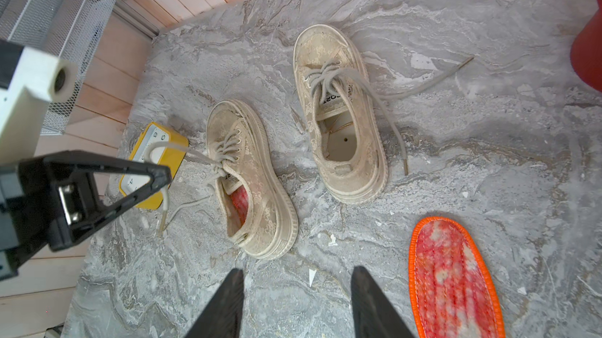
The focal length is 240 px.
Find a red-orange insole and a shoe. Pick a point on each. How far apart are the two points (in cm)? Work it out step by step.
Red-orange insole: at (454, 301), depth: about 23.6 cm
Shoe: at (258, 212), depth: about 29.7 cm
Gap in the image plane: about 21.1 cm
Depth gap = 29.7 - 23.6 = 6.1 cm
Total distance = sqrt(gap in the image plane^2 + depth gap^2) = sqrt(21.1^2 + 6.1^2) = 22.0 cm
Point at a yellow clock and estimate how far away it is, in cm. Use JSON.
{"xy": [157, 133], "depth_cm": 50.5}
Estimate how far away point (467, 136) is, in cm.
27.6
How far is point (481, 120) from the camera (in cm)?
27.4
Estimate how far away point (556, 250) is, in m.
0.220
